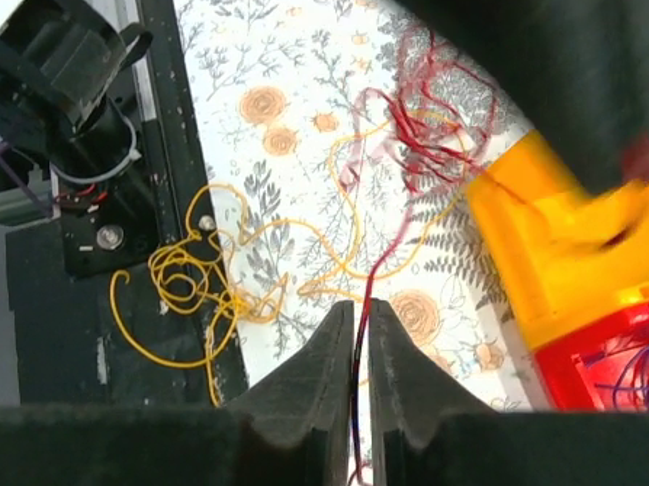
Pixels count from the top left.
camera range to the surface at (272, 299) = 39.6 cm
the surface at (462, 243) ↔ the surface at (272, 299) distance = 13.9 cm
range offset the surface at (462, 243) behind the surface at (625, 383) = 5.8 cm
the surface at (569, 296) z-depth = 37.2 cm
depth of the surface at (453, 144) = 43.7 cm
